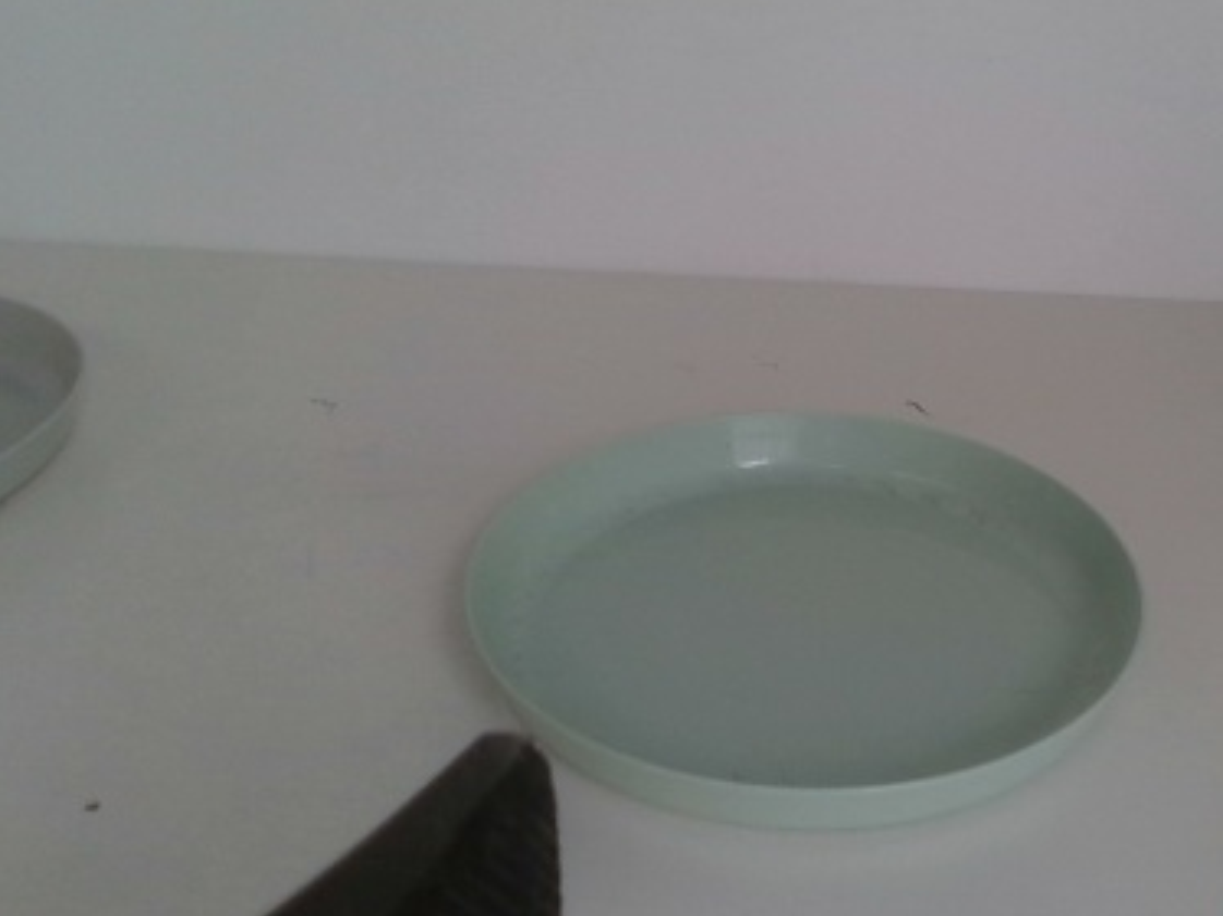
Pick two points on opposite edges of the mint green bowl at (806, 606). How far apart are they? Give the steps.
True span ≈ 18.0 cm
Edge pixels: (472, 621), (1136, 621)
Apparent span = 1136 − 472 = 664 px
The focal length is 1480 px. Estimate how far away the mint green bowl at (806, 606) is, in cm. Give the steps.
Distance = focal length × true span / apparent span = 1480 × 18.0 / 664 = 40.1 cm
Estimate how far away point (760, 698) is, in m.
0.391
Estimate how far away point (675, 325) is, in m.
0.606
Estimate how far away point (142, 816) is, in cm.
34.5
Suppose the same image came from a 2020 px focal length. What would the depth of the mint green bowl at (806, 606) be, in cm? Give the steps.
Distance = focal length × true span / apparent span = 2020 × 18.0 / 664 = 54.8 cm
